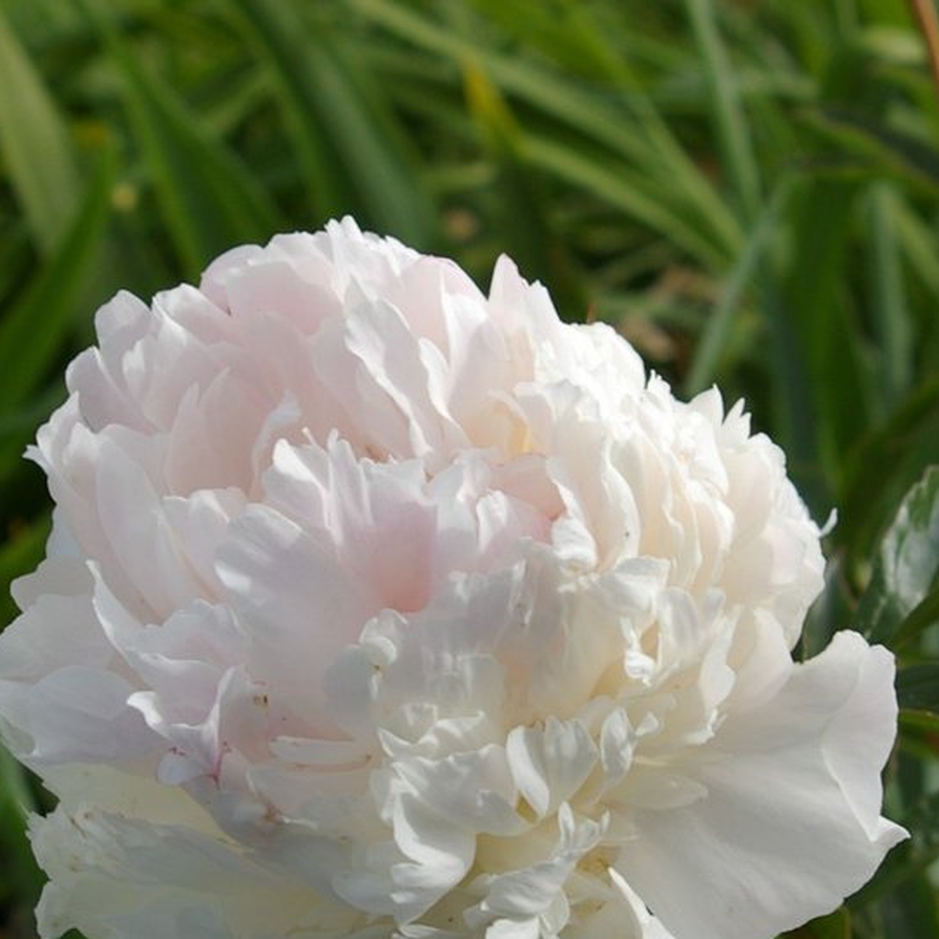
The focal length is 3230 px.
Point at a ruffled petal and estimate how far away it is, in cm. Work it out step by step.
Location: (778, 809)
Edges: (678, 938), (889, 654)
Span in the image = √((889 − 678)² + (938 − 654)²) = 354 px
True span ≈ 5.1 cm
Depth = focal length × true span ÷ span in the image = 3230 × 5.1 ÷ 354 = 46.5 cm
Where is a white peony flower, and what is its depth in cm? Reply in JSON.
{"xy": [421, 685], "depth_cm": 44.7}
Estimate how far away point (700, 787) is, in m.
0.47
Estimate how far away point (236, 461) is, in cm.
47.3
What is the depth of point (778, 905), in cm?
45.8
